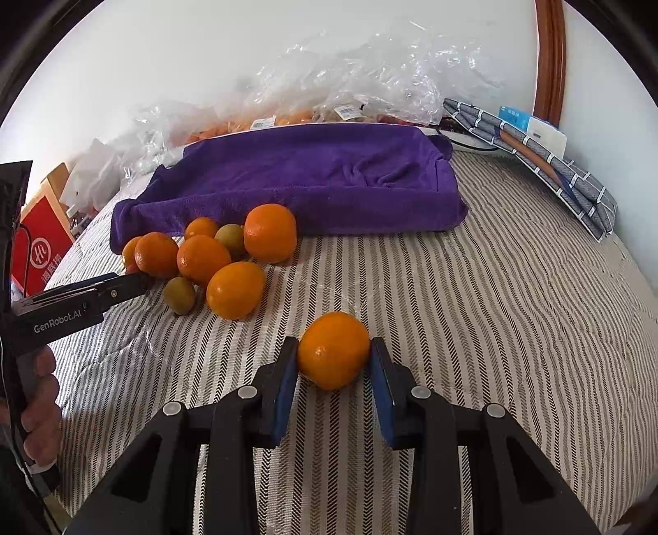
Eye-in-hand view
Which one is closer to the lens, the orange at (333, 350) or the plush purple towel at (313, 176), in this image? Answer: The orange is in front.
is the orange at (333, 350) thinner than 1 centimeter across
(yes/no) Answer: No.
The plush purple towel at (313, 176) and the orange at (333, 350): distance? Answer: I get 21.1 centimeters.
